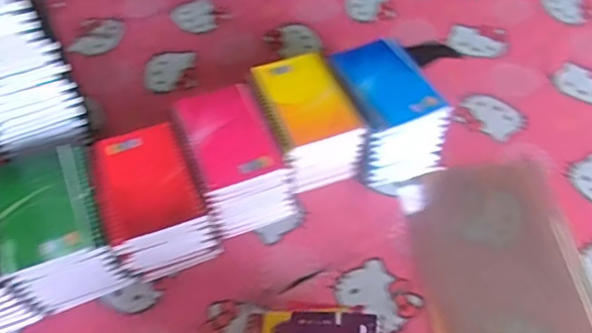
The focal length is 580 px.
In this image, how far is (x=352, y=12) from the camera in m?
0.893

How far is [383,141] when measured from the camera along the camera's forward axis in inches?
24.94

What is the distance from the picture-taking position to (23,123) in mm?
612

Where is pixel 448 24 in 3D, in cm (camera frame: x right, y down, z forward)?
(23.0, -21.5, 88.4)

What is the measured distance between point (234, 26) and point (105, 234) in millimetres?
430

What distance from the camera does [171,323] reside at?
0.601m

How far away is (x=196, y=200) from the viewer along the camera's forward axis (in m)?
0.567

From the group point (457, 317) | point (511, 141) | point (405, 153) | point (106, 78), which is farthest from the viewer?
point (106, 78)

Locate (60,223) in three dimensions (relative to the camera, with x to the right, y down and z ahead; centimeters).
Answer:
(-26.0, 6.3, 64.4)

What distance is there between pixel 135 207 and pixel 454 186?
0.369m

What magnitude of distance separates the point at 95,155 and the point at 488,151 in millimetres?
472

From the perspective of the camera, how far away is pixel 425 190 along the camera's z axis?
69.7cm

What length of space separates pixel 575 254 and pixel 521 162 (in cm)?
13.6

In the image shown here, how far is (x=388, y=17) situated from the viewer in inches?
35.10

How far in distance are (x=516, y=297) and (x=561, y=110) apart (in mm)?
287

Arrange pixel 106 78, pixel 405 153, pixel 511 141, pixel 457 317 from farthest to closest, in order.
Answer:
pixel 106 78 > pixel 511 141 > pixel 405 153 > pixel 457 317

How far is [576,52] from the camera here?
0.836 meters

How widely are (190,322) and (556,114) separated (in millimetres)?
526

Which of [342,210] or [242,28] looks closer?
[342,210]

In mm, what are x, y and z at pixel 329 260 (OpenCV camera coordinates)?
(37, 103, 638)

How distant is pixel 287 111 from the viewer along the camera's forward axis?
65.4 cm

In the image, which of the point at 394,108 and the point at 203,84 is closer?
the point at 394,108
